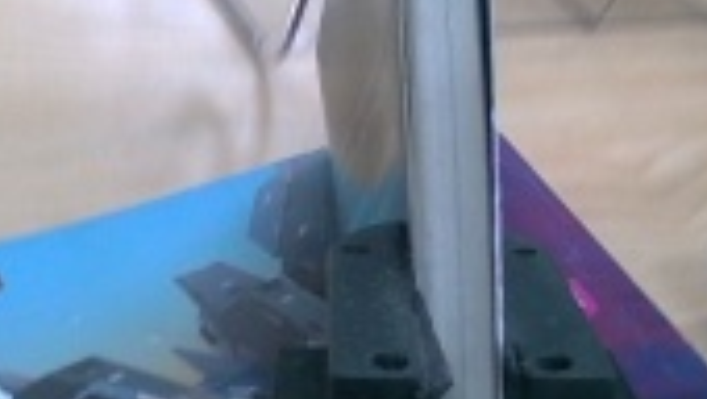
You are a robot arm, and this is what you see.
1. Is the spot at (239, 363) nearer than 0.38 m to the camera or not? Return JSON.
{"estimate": true}
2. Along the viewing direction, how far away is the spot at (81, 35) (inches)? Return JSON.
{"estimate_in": 11.1}
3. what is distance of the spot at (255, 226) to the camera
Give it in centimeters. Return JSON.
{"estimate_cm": 23.1}
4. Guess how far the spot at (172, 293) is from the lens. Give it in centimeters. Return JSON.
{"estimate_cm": 20.8}
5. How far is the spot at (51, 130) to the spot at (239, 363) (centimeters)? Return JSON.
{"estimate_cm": 9.3}
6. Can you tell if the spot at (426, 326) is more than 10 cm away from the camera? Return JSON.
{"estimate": false}
